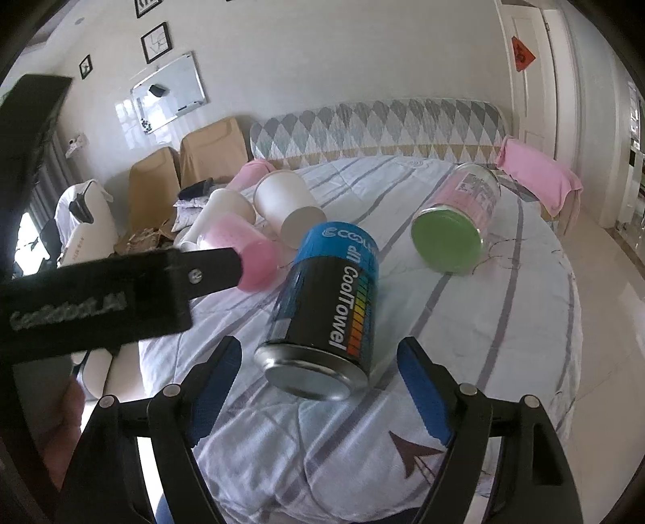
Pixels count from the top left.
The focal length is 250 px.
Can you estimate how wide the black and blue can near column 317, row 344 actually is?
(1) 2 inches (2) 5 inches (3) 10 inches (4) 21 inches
(1) 2 inches
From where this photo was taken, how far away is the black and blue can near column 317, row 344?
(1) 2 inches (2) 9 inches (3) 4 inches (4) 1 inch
(3) 4 inches
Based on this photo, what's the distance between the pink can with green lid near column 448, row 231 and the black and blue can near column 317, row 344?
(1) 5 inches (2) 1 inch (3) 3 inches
(1) 5 inches
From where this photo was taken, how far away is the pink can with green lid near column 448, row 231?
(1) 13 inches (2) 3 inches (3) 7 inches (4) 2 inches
(3) 7 inches
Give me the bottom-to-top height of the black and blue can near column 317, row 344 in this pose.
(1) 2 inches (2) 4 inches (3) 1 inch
(1) 2 inches
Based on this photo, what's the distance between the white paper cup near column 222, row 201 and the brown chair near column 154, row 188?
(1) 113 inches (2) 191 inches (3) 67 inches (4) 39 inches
(3) 67 inches
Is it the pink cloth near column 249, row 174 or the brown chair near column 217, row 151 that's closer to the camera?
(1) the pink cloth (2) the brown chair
(1) the pink cloth
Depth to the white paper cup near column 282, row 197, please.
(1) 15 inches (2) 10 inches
(2) 10 inches
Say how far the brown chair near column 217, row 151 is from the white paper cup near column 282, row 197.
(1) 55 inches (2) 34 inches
(1) 55 inches
